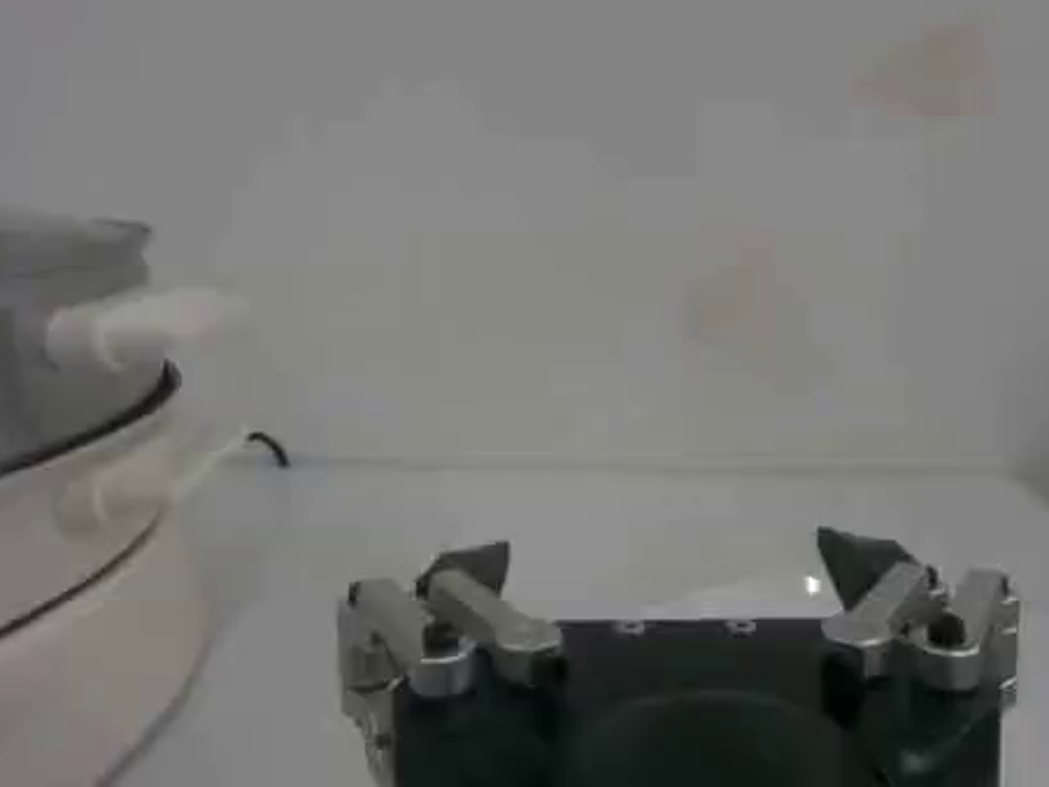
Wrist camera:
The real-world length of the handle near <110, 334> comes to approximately 7.8 cm.
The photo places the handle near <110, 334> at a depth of 27.1 cm.
